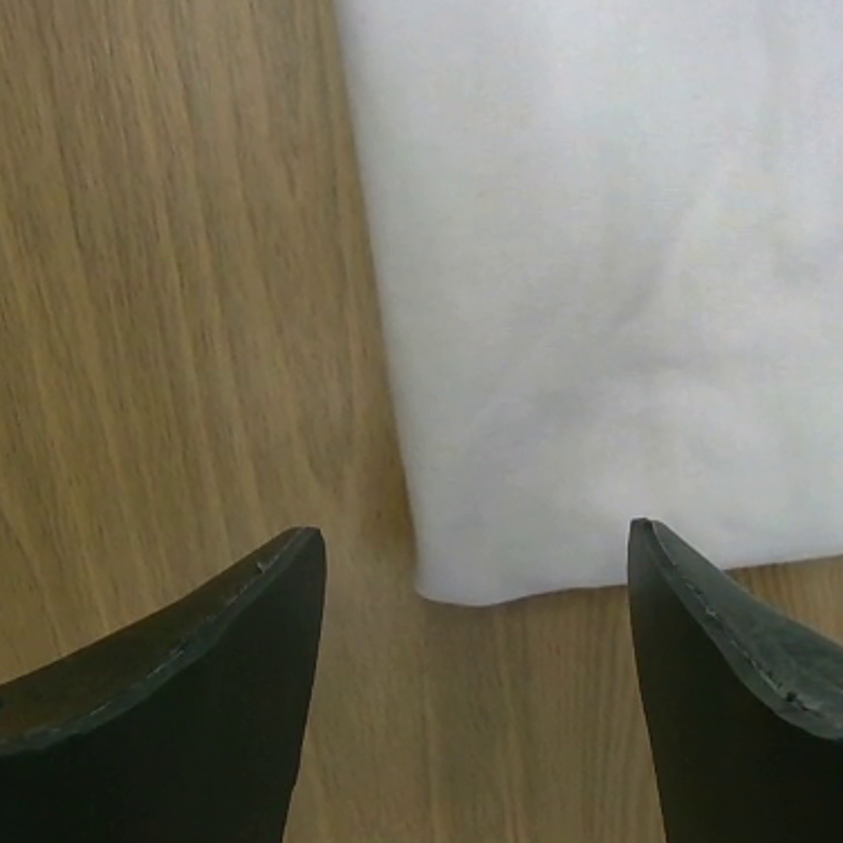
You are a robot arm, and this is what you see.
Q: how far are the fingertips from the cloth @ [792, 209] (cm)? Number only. 9.6
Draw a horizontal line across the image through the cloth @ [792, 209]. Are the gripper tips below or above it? below
